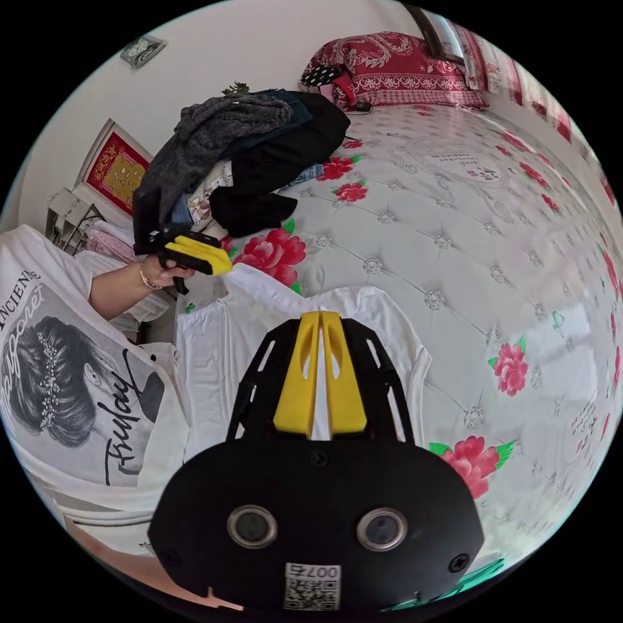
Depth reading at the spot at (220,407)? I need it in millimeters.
From the viewpoint of this photo, the spot at (220,407) is 312 mm away.
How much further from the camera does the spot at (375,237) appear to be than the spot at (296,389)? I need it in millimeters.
The front-to-back separation from the spot at (296,389) back to the spot at (375,237) is 243 mm.
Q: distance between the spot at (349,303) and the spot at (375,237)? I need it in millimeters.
The distance of the spot at (349,303) from the spot at (375,237) is about 148 mm.
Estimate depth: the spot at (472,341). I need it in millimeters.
The spot at (472,341) is at a depth of 210 mm.
